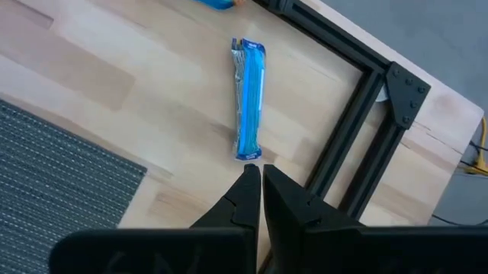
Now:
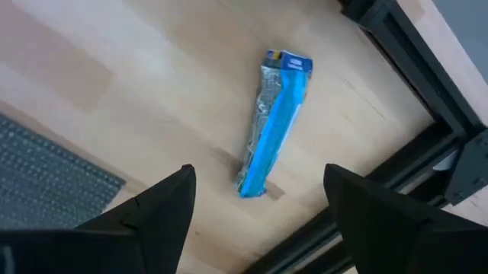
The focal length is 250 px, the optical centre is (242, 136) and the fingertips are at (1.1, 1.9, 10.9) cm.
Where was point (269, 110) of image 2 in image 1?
[243, 76]
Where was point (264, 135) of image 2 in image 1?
[244, 94]
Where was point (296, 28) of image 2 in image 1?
[247, 28]
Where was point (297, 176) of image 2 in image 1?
[283, 137]
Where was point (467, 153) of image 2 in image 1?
[391, 82]
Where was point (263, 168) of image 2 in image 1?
[251, 124]
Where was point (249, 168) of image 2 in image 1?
[241, 123]
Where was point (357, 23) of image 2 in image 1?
[278, 9]
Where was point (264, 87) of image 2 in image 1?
[237, 64]
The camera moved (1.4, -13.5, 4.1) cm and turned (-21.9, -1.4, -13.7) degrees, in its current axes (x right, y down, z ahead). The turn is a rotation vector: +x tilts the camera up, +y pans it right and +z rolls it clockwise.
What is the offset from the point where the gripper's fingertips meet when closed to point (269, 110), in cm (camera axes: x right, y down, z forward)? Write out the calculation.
Same point in image 1: (243, 76)
Lens distortion: small
With the camera's turn undone = (243, 76) rotated by (21.9, 1.4, 13.7) degrees = (280, -37)
Disparity in y = -37 - 110 = -147 px
Pixels from centre = -37 - 136 = -173 px
Depth = (focal length * move down - pixels from centre * move ahead) / disparity = (250 * (-13.5) - (-173) * 4.1) / (-147) = (-3375 - (-709.3)) / (-147) = -2665.7 / (-147) = 18.1 cm
Right of the camera = (x - centre x) * depth / focal length = (269 - 242) * 18.1 / 250 = 2.0 cm
Down from the camera = (y - centre y) * depth / focal length = (110 - 136) * 18.1 / 250 = -1.9 cm
From the fingertips = (right, down, depth) - fingertips = (2.0, -1.9, 18.1) - (1.1, 1.9, 10.9) = (0.9, -3.8, 7.2) cm
Would closing now pinch that exact spot? no
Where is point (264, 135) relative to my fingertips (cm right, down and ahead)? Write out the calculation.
Same point in image 1: (244, 94)
Lens distortion: small
With the camera's turn undone = (244, 94) rotated by (21.9, 1.4, 13.7) degrees = (275, -13)
Disparity in y = -13 - 135 = -148 px
Pixels from centre = -13 - 136 = -149 px
Depth = (focal length * move down - pixels from centre * move ahead) / disparity = (250 * (-13.5) - (-149) * 4.1) / (-148) = (-3375 - (-610.9)) / (-148) = -2764.1 / (-148) = 18.7 cm
Right of the camera = (x - centre x) * depth / focal length = (264 - 242) * 18.7 / 250 = 1.6 cm
Down from the camera = (y - centre y) * depth / focal length = (135 - 136) * 18.7 / 250 = -0.1 cm
From the fingertips = (right, down, depth) - fingertips = (1.6, -0.1, 18.7) - (1.1, 1.9, 10.9) = (0.5, -2.0, 7.8) cm
Would closing now pinch that exact spot? no
